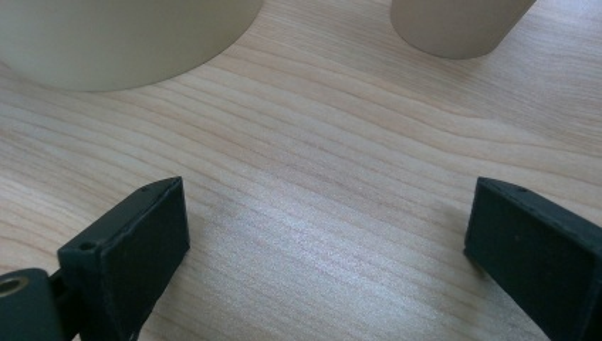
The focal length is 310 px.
### The spot at pixel (x=435, y=50) or the spot at pixel (x=369, y=321), which one's closer?
The closer one is the spot at pixel (x=369, y=321).

### If you measured straight from the spot at pixel (x=330, y=282) to the spot at pixel (x=435, y=50) with a ruler, what would you get?
roughly 4.2 in

### the depth at the spot at pixel (x=330, y=282)?
Roughly 3.7 in from the viewpoint.

### What's the distance from my viewpoint to the spot at pixel (x=250, y=105)?
4.9 in from the camera.

### From the camera, how far is the spot at pixel (x=73, y=215)?
Close to 4.1 in.

